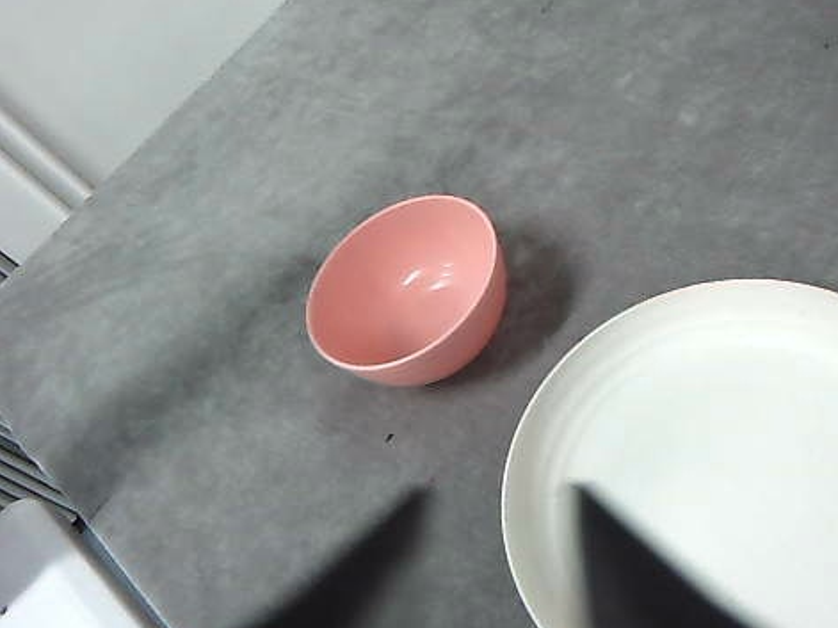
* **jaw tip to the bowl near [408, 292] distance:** 15.4 inches
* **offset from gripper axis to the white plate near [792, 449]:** Right: 5.2 inches, down: 4.4 inches
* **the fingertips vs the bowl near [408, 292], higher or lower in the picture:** Lower
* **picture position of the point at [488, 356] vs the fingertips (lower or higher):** Higher
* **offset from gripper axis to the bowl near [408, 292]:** Left: 2.2 inches, down: 3.8 inches
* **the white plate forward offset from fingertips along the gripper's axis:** 8.2 inches
